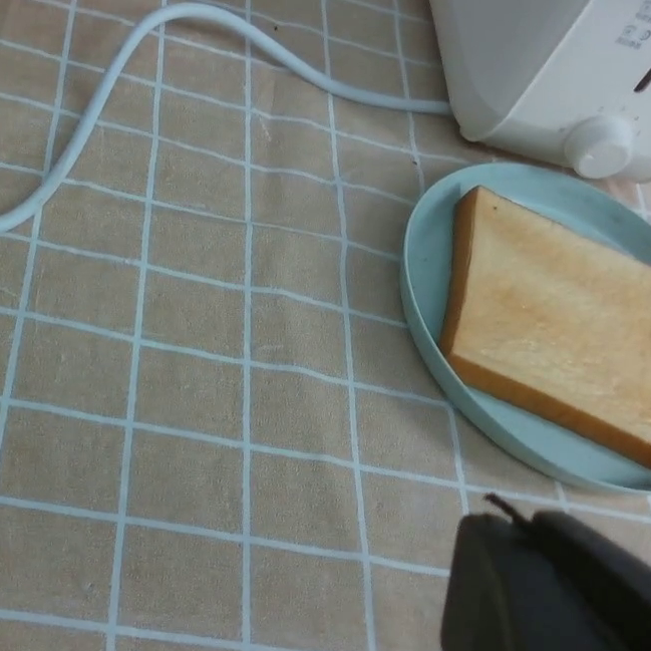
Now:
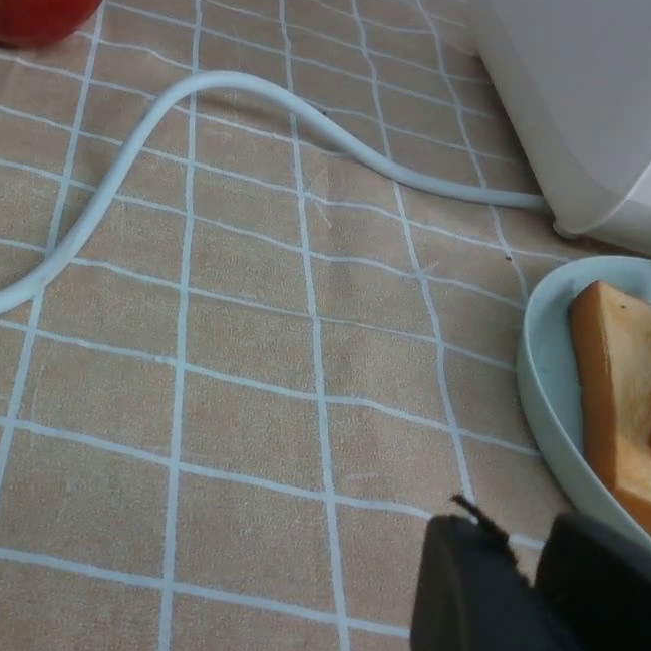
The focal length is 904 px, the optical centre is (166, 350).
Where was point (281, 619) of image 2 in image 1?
[206, 446]
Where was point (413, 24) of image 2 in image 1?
out of view
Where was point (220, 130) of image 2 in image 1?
[185, 51]
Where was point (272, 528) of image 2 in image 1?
[205, 384]
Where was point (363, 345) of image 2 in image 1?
[286, 243]
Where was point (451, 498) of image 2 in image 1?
[336, 362]
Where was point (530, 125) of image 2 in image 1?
[449, 41]
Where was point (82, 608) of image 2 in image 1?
[72, 439]
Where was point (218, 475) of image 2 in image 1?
[168, 348]
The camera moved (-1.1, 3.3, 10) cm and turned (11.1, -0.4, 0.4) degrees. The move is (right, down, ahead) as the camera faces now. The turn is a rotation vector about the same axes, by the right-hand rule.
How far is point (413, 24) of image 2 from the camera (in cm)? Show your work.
Same point in image 1: out of view, so can't triangulate
Depth: about 54.7 cm
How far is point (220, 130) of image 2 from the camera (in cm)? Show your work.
Same point in image 1: (185, 51)
Lens distortion: small
With the camera's turn undone = (185, 51) rotated by (-11.1, 0.4, -0.4) degrees = (189, 236)
Parallax in y = 236 - 130 = 106 px
Pixels from centre = 236 - 350 = -114 px
Depth = (focal length * move down - pixels from centre * move ahead) / parallax = (904 * 3.3 - (-114) * 10) / 106 = (2983.2 - (-1140)) / 106 = 4123.2 / 106 = 38.9 cm
